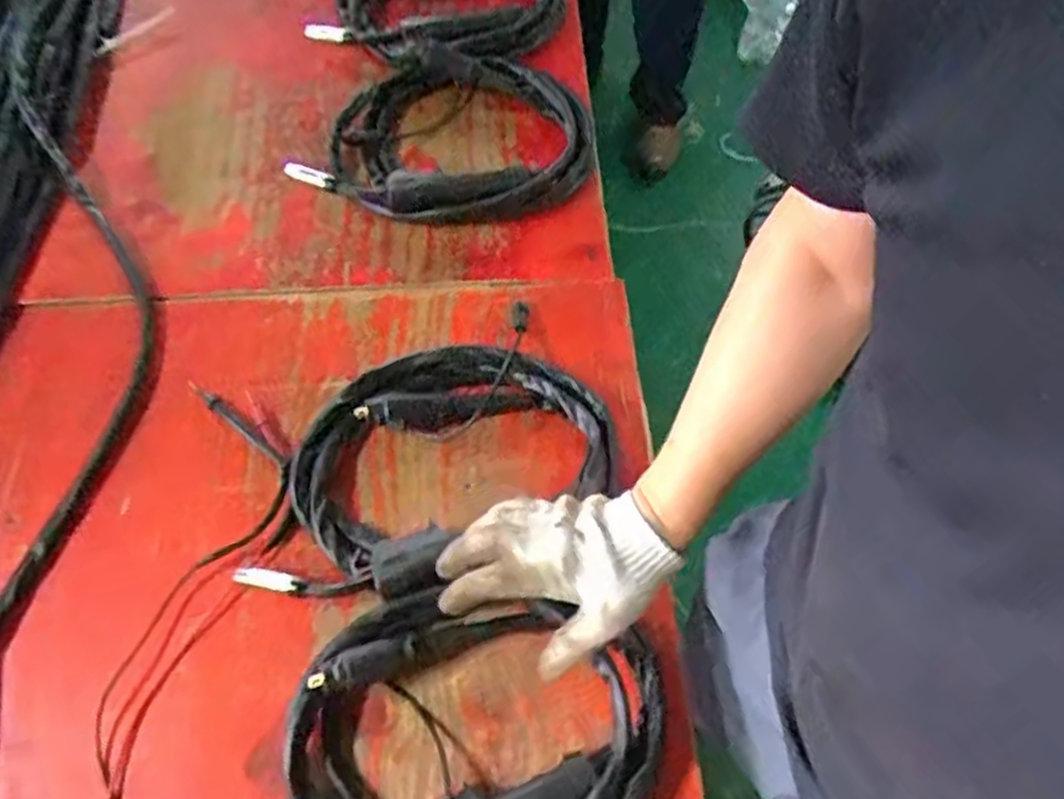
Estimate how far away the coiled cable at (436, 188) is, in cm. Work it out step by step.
Endpoints: (335, 119), (595, 165)
True size ≈ 32.3 cm
Apparent size = √((595 − 335)² + (165 − 119)²) = 264 px
Focal length ≈ 790 px
Distance = focal length × true size / apparent size = 790 × 32.3 / 264 = 96.7 cm
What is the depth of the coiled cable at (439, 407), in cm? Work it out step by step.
Endpoints: (234, 579), (593, 392)
True size ≈ 37.3 cm
Apparent size = √((593 − 234)² + (579 − 392)²) = 405 px
Distance = focal length × true size / apparent size = 790 × 37.3 / 405 = 72.8 cm
